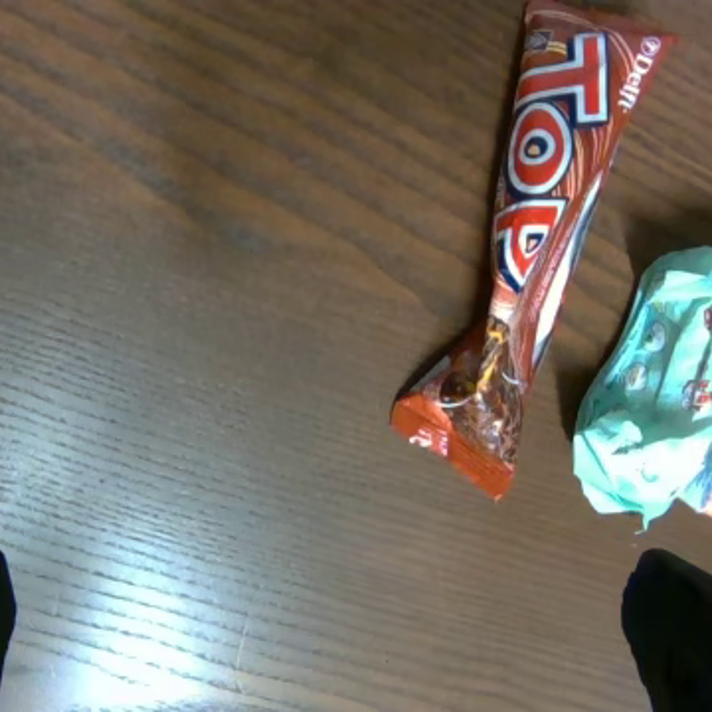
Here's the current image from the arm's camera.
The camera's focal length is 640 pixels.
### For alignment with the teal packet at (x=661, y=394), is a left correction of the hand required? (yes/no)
No.

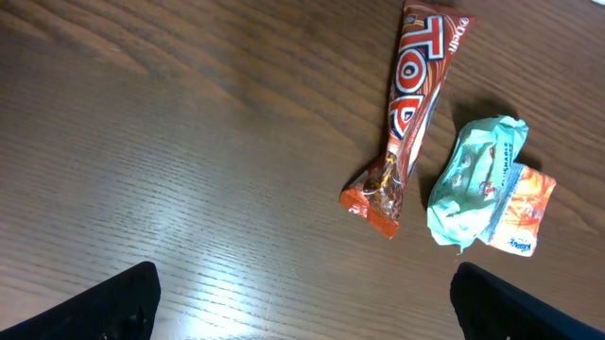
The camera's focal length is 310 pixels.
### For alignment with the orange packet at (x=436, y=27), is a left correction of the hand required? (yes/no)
No.

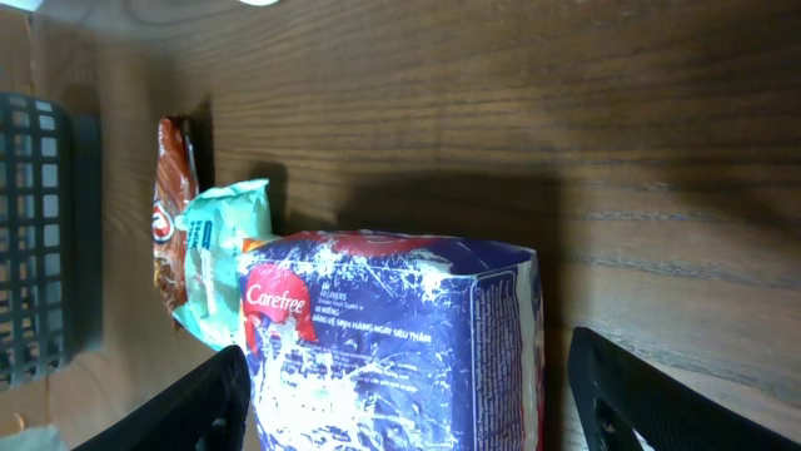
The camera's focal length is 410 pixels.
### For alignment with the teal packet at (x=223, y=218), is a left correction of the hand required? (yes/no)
Yes.

